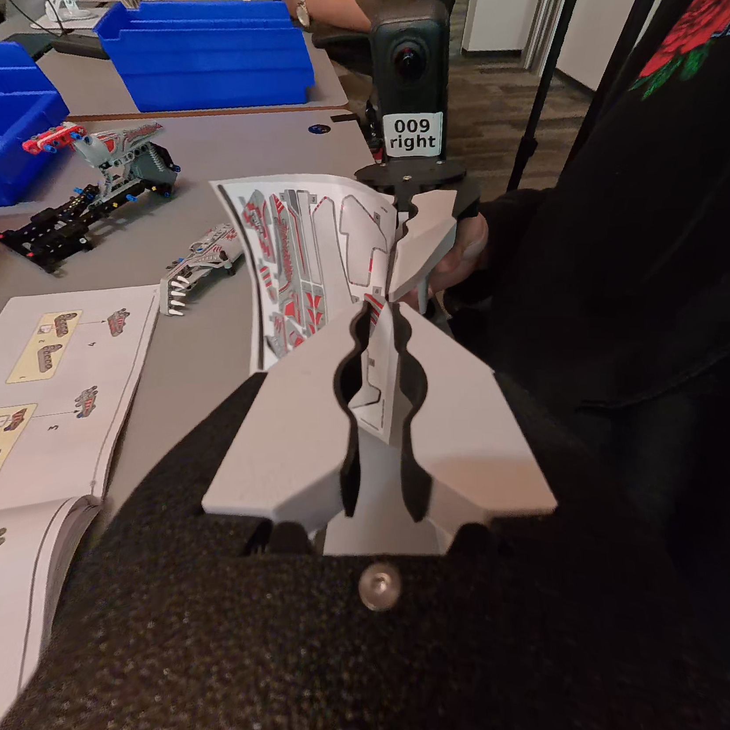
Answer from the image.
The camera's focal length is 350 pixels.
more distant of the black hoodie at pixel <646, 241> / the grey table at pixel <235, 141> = The grey table
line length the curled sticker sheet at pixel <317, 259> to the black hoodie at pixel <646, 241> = 16.1cm
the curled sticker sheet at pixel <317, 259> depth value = 14.8cm
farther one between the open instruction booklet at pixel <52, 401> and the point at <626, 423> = The open instruction booklet at pixel <52, 401>
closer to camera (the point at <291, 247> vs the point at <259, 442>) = The point at <259, 442>
